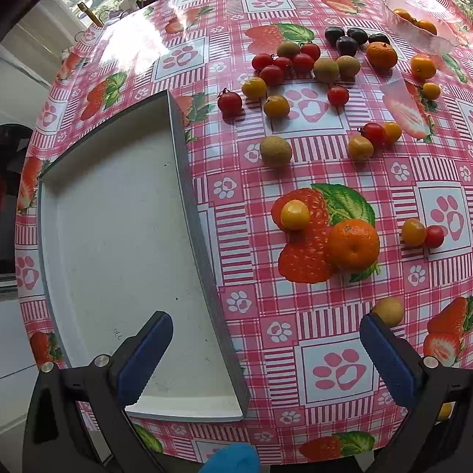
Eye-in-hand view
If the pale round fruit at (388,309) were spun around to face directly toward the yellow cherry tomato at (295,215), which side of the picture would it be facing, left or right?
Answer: Left
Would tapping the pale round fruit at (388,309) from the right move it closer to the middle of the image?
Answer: Yes
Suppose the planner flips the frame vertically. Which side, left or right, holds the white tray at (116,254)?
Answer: Left
